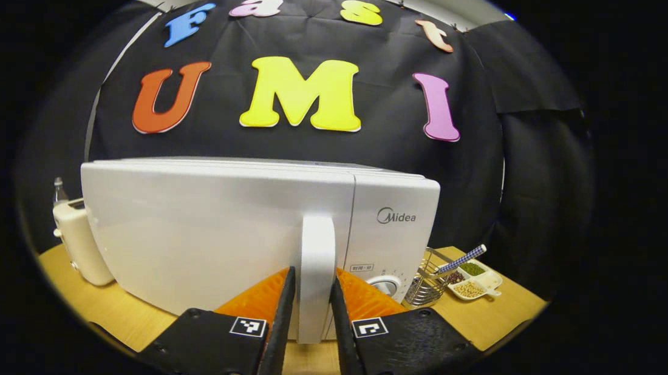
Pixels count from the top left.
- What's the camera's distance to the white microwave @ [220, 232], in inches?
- about 4.5 in
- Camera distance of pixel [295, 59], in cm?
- about 48.1 cm
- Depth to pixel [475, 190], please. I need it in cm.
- about 63.1 cm
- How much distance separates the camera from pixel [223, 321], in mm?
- about 55 mm
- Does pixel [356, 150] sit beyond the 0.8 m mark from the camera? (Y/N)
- N
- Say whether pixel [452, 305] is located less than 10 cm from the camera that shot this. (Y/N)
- N
